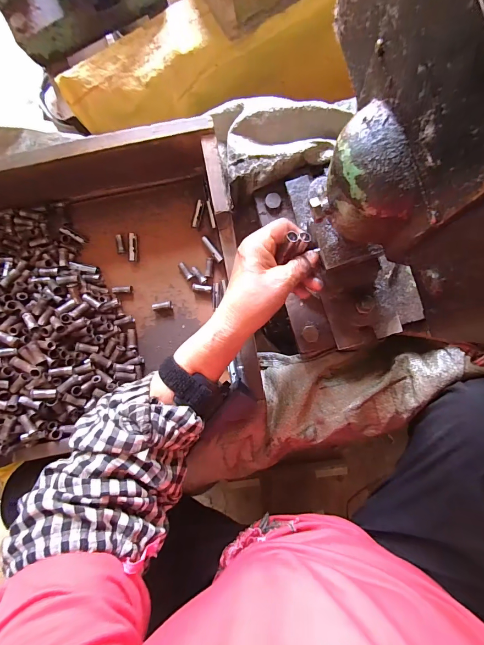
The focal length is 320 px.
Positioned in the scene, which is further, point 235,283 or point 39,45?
point 39,45

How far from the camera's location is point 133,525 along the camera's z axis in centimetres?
27.7

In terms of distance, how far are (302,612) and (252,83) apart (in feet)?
2.162

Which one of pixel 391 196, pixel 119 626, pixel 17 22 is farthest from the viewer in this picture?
pixel 17 22

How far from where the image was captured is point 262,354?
0.468 metres

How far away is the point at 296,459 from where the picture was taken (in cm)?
78.3

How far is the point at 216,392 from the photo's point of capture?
0.335 meters

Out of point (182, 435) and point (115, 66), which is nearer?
point (182, 435)

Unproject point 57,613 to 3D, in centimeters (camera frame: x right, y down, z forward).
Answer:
(-11.7, 18.7, 20.8)

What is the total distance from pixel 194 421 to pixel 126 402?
0.064 m

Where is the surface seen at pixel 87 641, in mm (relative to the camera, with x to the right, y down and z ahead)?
(-96, 200, 202)

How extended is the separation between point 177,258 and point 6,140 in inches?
11.62

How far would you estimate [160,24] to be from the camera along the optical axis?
0.472 meters

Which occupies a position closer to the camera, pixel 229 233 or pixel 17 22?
pixel 229 233

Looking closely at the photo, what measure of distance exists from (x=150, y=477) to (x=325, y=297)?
255mm

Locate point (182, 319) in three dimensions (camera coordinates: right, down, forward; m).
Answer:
(-0.078, -0.003, 0.433)

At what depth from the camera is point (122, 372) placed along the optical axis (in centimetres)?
41.6

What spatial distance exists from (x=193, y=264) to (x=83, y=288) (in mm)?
139

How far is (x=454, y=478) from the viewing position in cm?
33.3

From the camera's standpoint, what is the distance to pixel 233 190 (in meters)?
0.419

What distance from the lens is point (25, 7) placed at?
17.97 inches

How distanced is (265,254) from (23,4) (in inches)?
19.86

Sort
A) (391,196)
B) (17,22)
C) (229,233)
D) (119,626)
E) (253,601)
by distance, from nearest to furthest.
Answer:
(391,196), (119,626), (253,601), (229,233), (17,22)
